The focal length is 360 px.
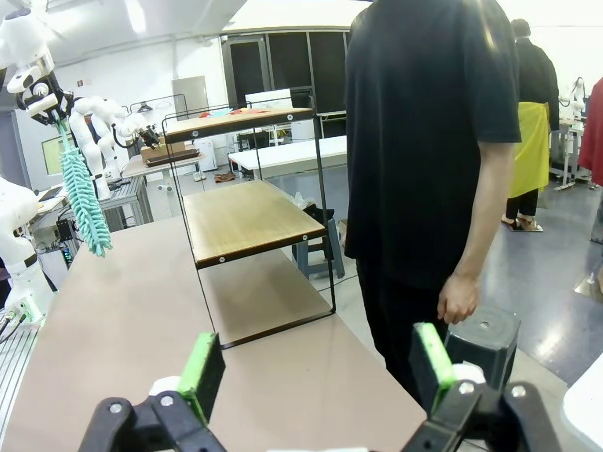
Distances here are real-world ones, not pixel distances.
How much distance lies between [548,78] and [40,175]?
23.717 feet

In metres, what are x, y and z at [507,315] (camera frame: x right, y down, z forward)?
(0.749, 0.321, 1.130)

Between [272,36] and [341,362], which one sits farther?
[272,36]

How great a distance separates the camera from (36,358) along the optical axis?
53.1 centimetres

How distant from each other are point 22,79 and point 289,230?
27.62 inches

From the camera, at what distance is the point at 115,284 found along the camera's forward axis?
79.7cm

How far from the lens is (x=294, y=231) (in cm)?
55.0

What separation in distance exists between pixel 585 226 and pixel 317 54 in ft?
20.312

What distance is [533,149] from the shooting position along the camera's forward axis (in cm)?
210.9

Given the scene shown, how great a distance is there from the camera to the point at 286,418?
407 millimetres

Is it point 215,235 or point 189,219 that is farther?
point 189,219

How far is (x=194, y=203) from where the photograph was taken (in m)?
0.771

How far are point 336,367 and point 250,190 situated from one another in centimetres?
46.4

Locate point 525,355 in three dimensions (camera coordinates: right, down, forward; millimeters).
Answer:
(1021, 583, 1338)

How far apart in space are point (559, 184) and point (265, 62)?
5476 mm

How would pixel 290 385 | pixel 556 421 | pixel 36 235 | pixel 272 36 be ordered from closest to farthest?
1. pixel 290 385
2. pixel 556 421
3. pixel 36 235
4. pixel 272 36

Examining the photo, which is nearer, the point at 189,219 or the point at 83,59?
the point at 189,219

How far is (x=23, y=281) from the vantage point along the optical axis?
33.69 inches

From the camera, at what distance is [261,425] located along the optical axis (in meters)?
0.398

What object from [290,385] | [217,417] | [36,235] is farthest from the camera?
[36,235]

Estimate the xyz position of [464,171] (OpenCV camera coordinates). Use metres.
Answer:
(0.281, -0.095, 0.572)

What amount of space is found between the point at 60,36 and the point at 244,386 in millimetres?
5271

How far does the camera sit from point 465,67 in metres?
0.498
